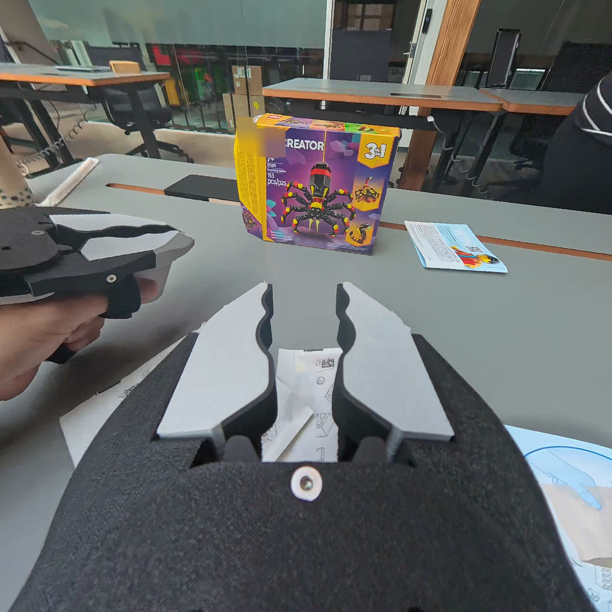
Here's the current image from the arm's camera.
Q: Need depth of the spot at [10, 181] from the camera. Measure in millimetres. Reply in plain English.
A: Estimated at 394mm.
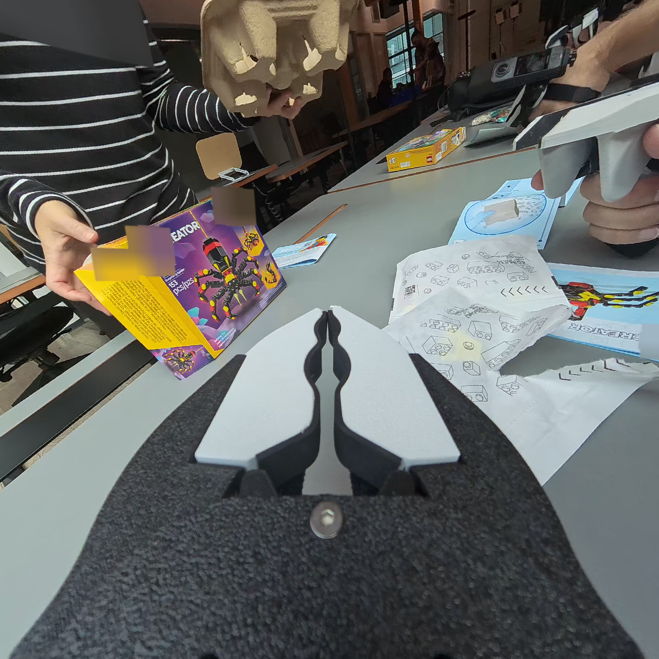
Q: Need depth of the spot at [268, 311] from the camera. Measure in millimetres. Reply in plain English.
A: Estimated at 368mm.
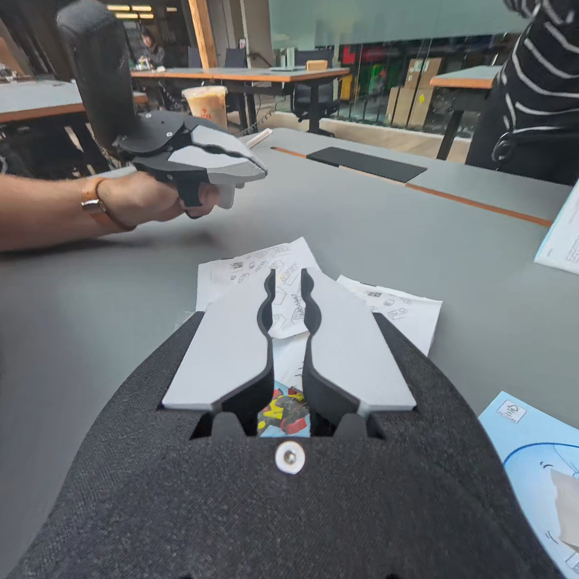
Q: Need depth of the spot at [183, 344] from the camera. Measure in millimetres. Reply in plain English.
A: Estimated at 80mm.
